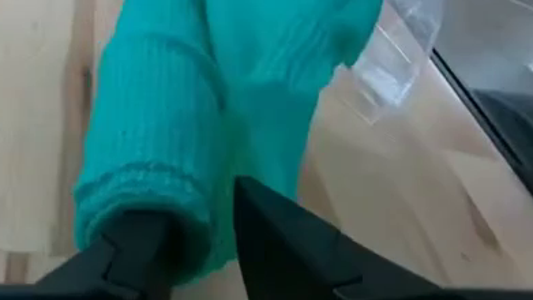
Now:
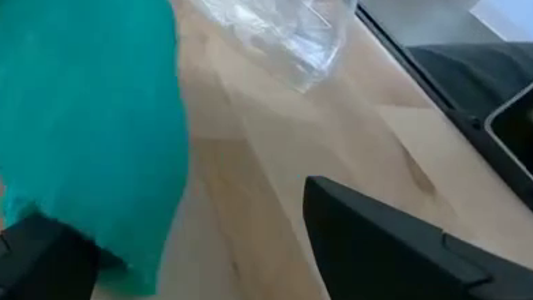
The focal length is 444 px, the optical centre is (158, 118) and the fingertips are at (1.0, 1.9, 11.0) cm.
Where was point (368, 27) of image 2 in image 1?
[439, 69]
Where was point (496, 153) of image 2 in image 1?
out of view
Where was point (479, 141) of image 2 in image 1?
out of view
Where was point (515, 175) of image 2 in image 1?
out of view
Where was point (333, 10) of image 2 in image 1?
[406, 45]
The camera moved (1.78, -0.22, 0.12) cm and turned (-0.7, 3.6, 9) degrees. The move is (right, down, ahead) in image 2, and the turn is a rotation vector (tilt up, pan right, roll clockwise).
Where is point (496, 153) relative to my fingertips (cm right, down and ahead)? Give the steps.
In image 1: out of view, so can't triangulate
Depth by eye ~ 21.4 cm
Right of the camera ~ 16.6 cm
Down from the camera ~ 1.7 cm
Offset = (right, down, depth) - fingertips = (16.6, 1.7, 21.4) - (1.0, 1.9, 11.0) = (15.6, -0.2, 10.4) cm
Between the fingers? no
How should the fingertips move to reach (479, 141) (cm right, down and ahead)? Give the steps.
In image 1: out of view, so can't triangulate
Depth by eye ~ 22.4 cm
Right of the camera ~ 16.4 cm
Down from the camera ~ 1.2 cm
Offset = (right, down, depth) - fingertips = (16.4, 1.2, 22.4) - (1.0, 1.9, 11.0) = (15.4, -0.7, 11.4) cm
Between the fingers? no
